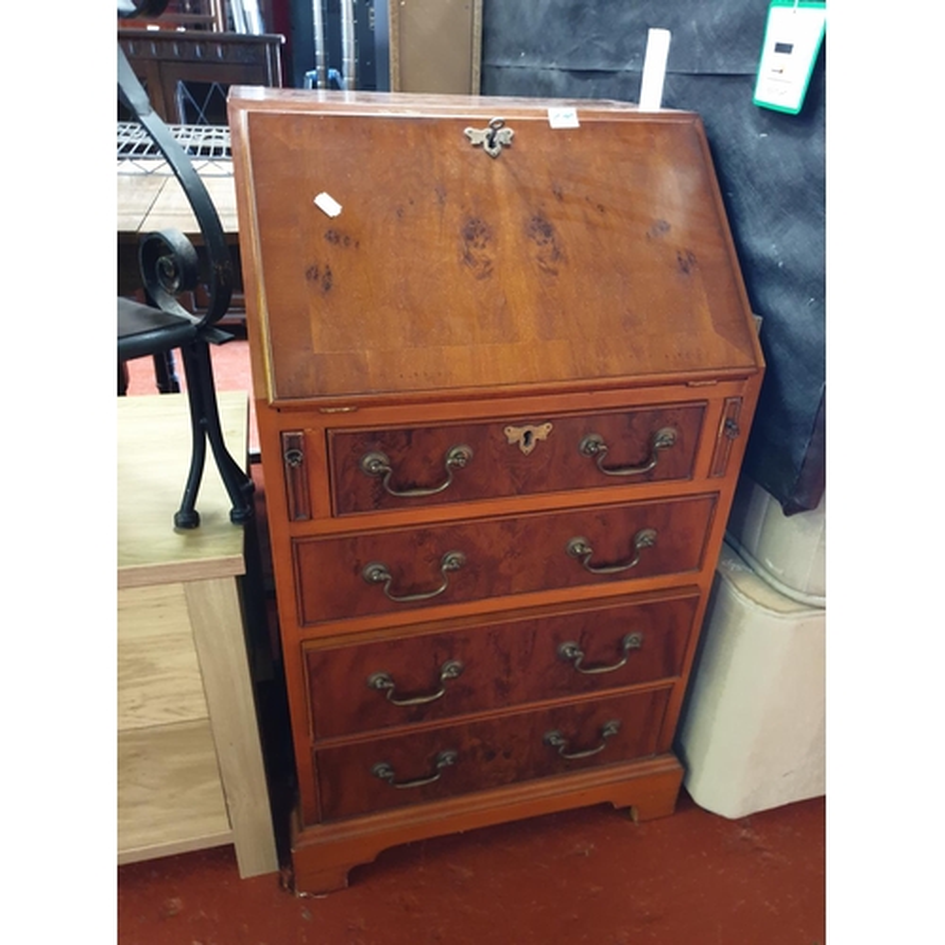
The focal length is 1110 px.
Quick one: depth of the wooden bureau near (484,446)? Answer in a sentence.
=> From the viewpoint of this photo, the wooden bureau near (484,446) is 1.30 m away.
Quick one: depth of the fall-front desk lid near (481,248)? Answer in a sentence.
=> From the viewpoint of this photo, the fall-front desk lid near (481,248) is 1.31 m away.
Quick one: depth of the drawer near (498,556)? Answer in a sentence.
=> From the viewpoint of this photo, the drawer near (498,556) is 1.39 m away.
Quick one: depth of the wooden table near (182,649)? Answer in a sentence.
=> From the viewpoint of this photo, the wooden table near (182,649) is 1.40 m away.
Quick one: depth of point (620,694)? Answer in a sentence.
=> From the viewpoint of this photo, point (620,694) is 1.58 m away.
Quick one: depth of point (303,549)? Answer in a sentence.
=> From the viewpoint of this photo, point (303,549) is 1.31 m away.
